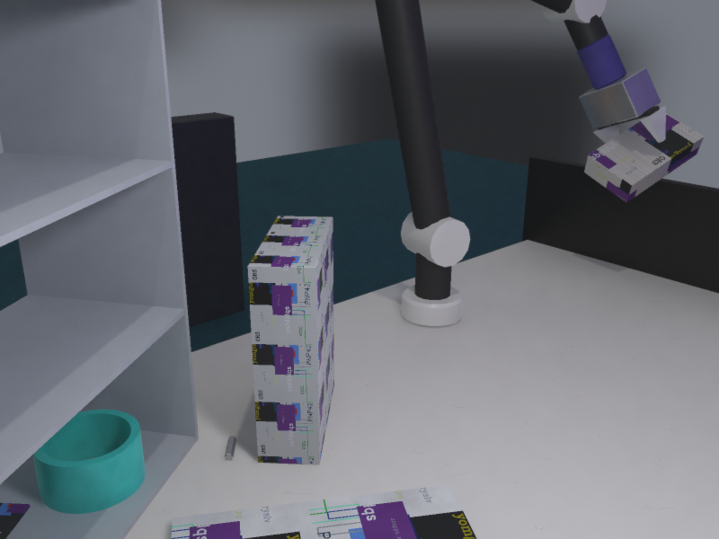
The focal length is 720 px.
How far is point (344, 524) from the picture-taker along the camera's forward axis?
602 millimetres

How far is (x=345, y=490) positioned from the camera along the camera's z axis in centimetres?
65.9

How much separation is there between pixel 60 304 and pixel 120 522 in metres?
0.21

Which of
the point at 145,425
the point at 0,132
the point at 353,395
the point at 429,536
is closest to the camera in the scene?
the point at 429,536

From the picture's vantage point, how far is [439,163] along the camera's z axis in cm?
92.6

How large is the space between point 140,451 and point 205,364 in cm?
24.1

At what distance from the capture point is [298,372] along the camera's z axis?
661 mm

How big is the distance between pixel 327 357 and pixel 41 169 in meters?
0.33

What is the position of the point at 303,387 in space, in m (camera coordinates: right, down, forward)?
(-0.052, 0.110, 0.666)

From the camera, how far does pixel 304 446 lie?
68.8 centimetres

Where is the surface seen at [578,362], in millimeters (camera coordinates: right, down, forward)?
(274, 116, 898)

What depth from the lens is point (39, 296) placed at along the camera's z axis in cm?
70.9

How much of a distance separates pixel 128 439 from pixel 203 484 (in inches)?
3.22

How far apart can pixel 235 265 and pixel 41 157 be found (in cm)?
224.3

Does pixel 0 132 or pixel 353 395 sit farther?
pixel 353 395

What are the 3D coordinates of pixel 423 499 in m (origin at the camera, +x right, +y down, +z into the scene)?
(0.057, 0.203, 0.633)

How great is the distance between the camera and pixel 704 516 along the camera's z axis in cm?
62.8

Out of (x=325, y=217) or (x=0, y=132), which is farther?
(x=325, y=217)

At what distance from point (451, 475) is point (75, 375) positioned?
1.151 feet

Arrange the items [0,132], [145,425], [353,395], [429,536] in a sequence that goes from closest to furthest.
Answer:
[429,536], [0,132], [145,425], [353,395]

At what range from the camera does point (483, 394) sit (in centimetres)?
82.2

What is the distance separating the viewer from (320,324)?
0.67 m

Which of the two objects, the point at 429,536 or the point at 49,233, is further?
the point at 49,233
